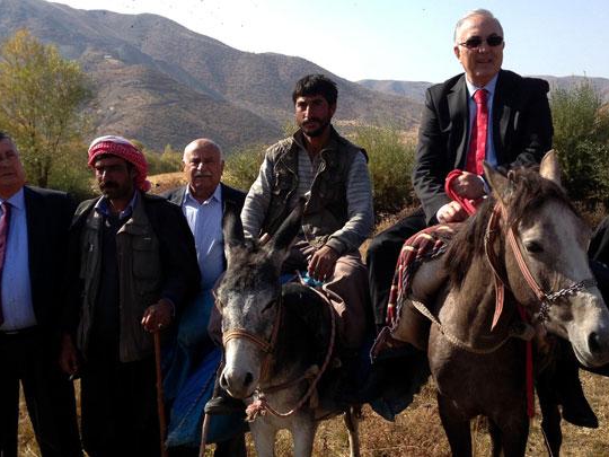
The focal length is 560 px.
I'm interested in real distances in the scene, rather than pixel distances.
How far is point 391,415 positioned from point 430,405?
255 centimetres

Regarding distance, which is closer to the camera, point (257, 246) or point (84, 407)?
point (257, 246)

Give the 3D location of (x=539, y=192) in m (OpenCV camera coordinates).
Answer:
(1.08, -0.17, 2.55)

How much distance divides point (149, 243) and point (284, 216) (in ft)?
3.39

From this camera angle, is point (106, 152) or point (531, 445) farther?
point (531, 445)

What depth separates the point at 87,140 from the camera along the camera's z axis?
155ft

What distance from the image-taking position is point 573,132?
17942 mm

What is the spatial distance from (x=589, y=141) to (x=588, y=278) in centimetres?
1732

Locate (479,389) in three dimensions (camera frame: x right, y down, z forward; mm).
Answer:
(1041, 957, 3299)

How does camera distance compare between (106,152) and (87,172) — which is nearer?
(106,152)

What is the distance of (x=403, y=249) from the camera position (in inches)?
142

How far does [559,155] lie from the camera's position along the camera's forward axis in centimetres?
1793

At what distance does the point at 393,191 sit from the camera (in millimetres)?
20523

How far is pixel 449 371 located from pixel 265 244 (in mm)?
1375

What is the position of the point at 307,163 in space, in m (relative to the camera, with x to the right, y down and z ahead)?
(0.02, -0.51, 4.42)

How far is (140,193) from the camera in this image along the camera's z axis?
14.1 ft

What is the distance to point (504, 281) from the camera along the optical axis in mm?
2875

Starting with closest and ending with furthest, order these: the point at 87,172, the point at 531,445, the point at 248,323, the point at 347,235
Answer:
the point at 248,323 → the point at 347,235 → the point at 531,445 → the point at 87,172

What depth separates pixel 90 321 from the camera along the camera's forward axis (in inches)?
161

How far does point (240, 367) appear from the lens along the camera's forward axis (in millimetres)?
3085

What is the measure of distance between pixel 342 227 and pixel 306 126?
0.82 meters

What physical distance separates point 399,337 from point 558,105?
1744 centimetres

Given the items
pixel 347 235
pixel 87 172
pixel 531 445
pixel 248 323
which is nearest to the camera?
pixel 248 323
